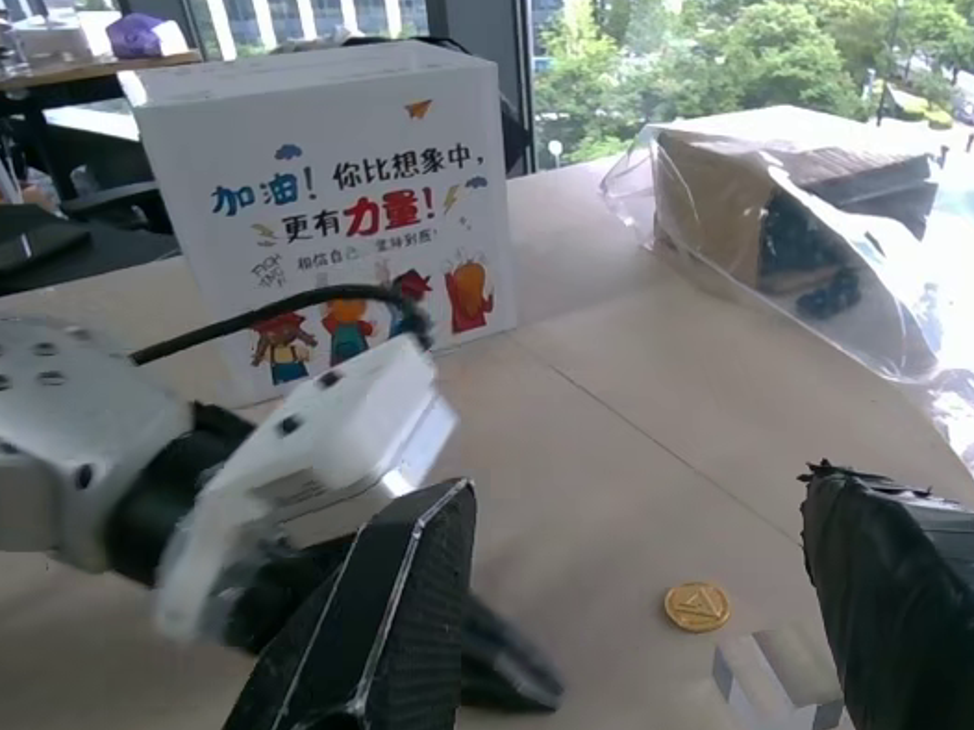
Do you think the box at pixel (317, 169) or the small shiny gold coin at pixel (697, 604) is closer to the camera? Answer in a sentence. Looking at the box at pixel (317, 169) and the small shiny gold coin at pixel (697, 604), the camera sits closer to the small shiny gold coin.
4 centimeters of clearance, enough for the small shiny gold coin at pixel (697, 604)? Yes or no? Yes.
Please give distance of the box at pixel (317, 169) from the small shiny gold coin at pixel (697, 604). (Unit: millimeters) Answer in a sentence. The actual distance between the box at pixel (317, 169) and the small shiny gold coin at pixel (697, 604) is close to 253 millimeters.
